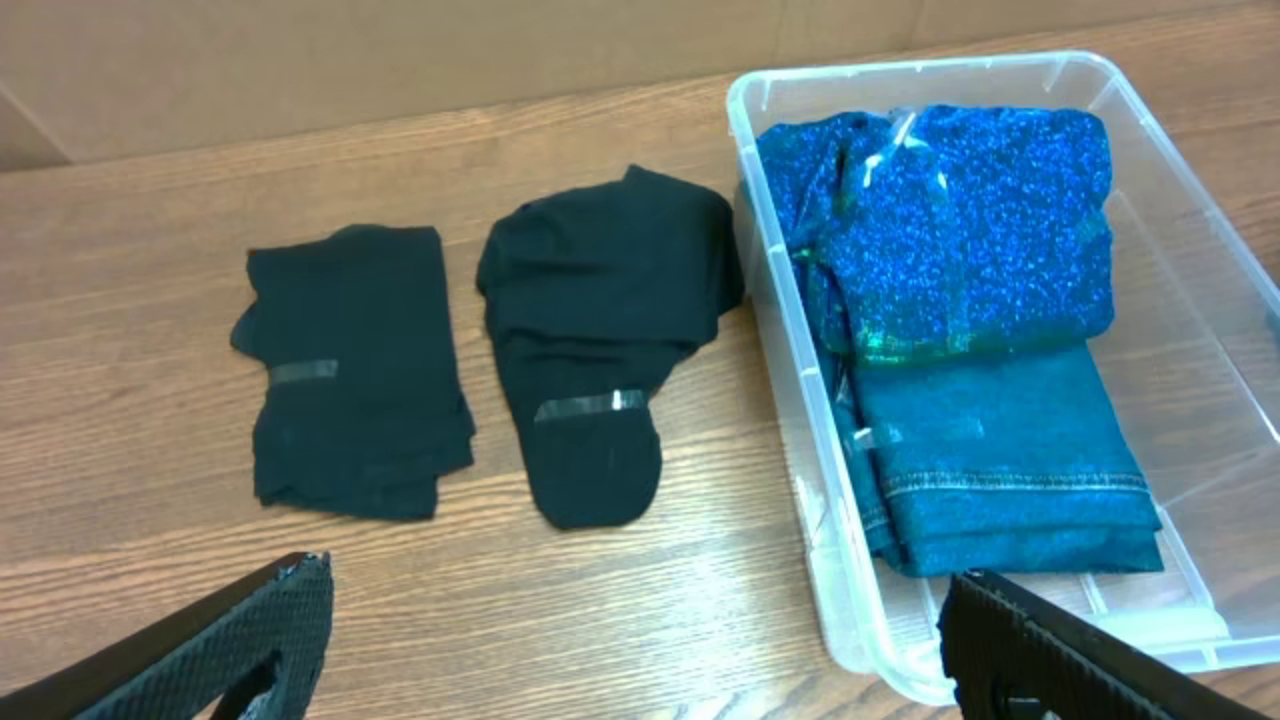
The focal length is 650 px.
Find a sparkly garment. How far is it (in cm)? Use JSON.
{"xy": [941, 201], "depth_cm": 38.5}
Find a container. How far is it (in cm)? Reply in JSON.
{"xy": [1189, 349], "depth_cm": 39.8}
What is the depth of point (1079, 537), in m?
0.373
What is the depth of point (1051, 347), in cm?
41.0
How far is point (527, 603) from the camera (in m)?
0.403
